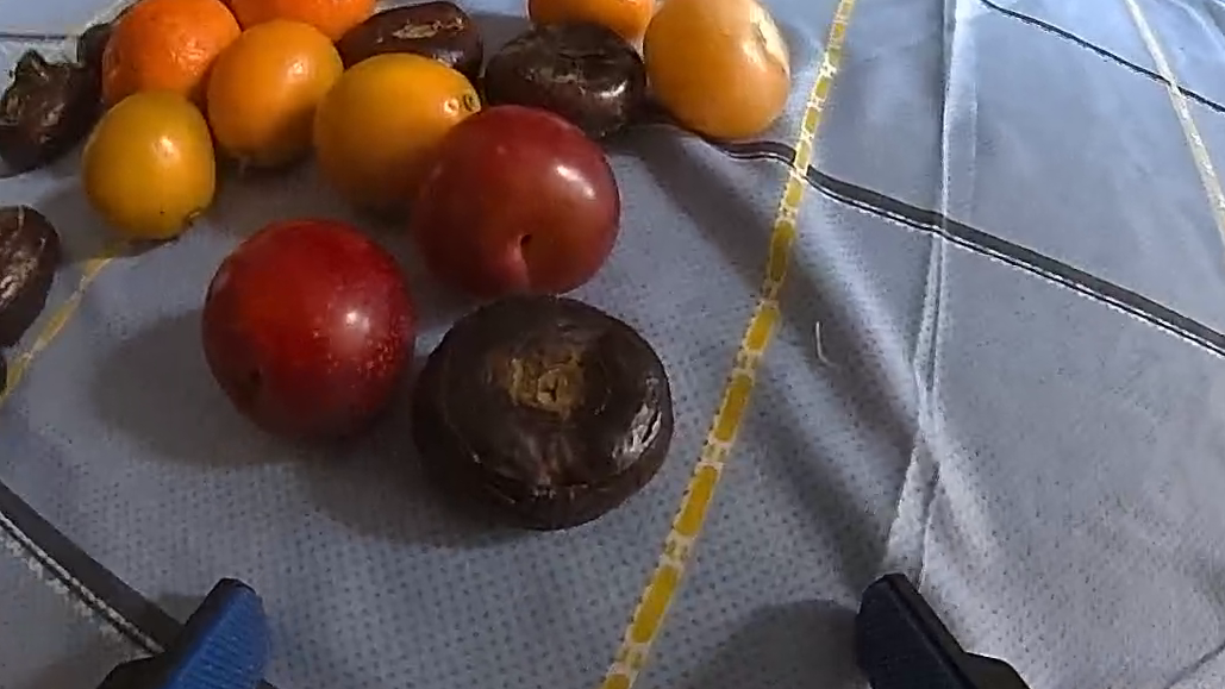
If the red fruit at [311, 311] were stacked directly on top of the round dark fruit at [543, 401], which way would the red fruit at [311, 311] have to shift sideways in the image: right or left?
right

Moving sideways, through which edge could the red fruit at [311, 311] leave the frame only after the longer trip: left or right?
right

